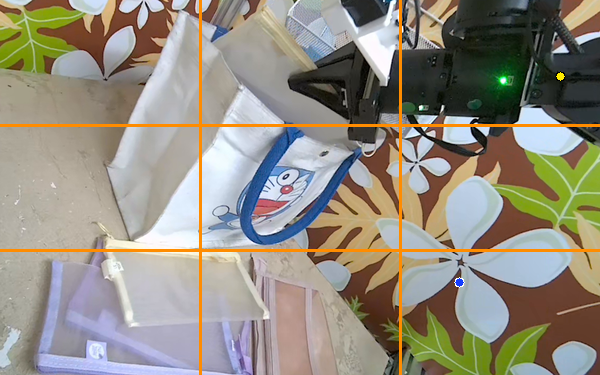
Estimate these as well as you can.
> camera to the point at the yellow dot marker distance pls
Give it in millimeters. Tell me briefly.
323 mm.
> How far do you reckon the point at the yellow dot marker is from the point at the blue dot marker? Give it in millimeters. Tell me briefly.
About 441 mm.
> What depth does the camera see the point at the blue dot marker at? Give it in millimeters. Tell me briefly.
I'd say 689 mm.
